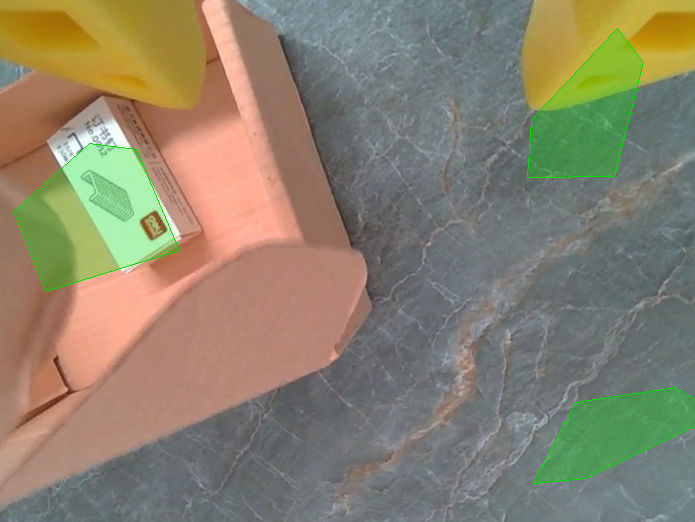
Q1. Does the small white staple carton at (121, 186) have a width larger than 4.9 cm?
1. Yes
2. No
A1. 2. No

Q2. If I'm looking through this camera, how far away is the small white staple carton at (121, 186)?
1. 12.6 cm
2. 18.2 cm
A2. 2. 18.2 cm

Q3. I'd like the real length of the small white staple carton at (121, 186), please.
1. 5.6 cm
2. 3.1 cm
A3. 1. 5.6 cm

